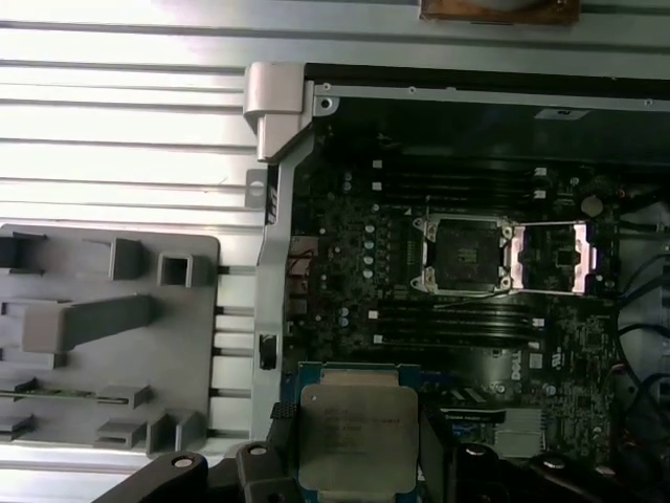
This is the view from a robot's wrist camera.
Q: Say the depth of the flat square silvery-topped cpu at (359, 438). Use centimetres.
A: Around 15.0 centimetres.
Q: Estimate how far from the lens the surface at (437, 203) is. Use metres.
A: Estimated at 0.385 metres.
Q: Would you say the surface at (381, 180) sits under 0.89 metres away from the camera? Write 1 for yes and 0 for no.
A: 1
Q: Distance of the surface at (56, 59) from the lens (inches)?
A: It's 16.5 inches away.
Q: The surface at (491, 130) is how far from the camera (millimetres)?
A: It's 299 millimetres away.
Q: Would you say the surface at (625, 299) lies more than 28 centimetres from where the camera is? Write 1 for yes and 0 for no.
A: 1
